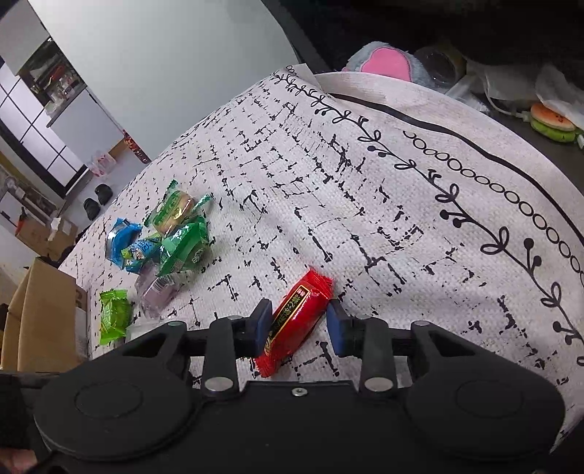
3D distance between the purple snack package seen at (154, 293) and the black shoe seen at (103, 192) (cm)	183.9
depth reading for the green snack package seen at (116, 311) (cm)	21.4
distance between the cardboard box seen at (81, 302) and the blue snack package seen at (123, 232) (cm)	12.8
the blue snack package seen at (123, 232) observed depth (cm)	28.1
